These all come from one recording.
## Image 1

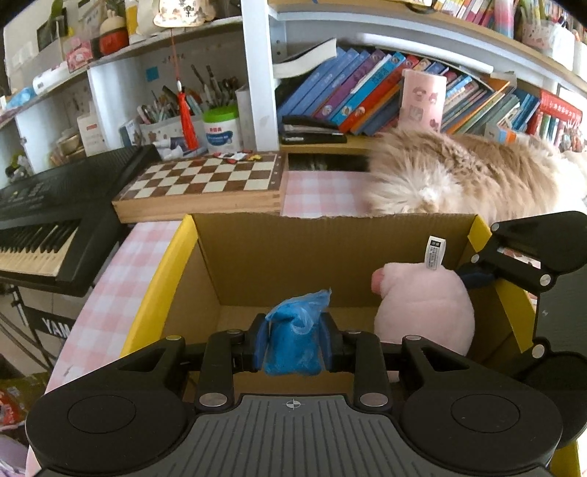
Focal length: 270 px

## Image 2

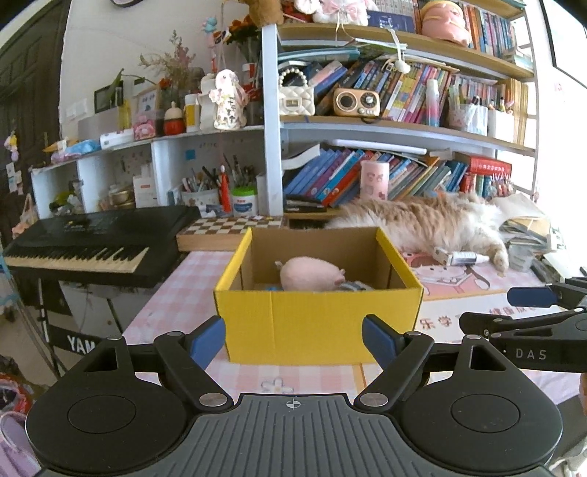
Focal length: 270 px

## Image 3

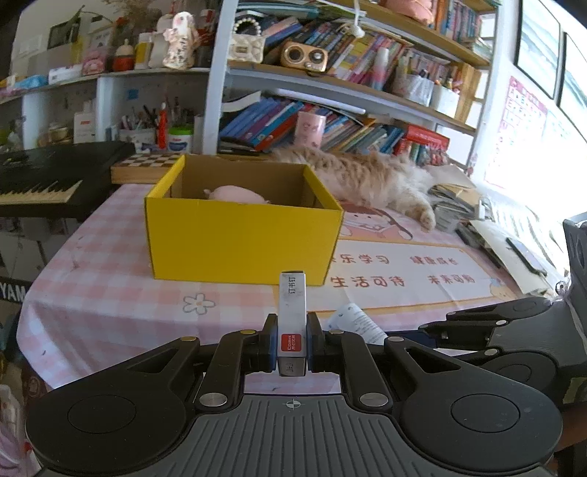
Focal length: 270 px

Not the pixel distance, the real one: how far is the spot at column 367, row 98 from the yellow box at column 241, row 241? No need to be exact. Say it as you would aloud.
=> Seven hundred forty-seven millimetres.
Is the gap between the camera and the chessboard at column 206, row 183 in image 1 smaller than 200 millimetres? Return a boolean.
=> False
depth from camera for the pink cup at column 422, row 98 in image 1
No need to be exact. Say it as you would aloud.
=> Three hundred eighty-four millimetres.
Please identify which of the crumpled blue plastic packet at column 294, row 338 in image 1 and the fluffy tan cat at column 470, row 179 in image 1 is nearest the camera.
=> The crumpled blue plastic packet.
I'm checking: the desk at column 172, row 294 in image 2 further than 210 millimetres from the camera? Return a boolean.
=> True
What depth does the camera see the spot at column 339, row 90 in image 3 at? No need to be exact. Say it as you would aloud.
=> Seven hundred seventy-one millimetres.
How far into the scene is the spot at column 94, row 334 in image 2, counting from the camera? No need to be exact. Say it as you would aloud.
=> One thousand eighty-two millimetres.
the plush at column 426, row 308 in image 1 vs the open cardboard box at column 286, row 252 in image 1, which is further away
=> The open cardboard box.
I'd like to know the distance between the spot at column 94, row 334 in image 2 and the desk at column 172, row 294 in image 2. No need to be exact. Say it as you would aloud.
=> One thousand forty-five millimetres.
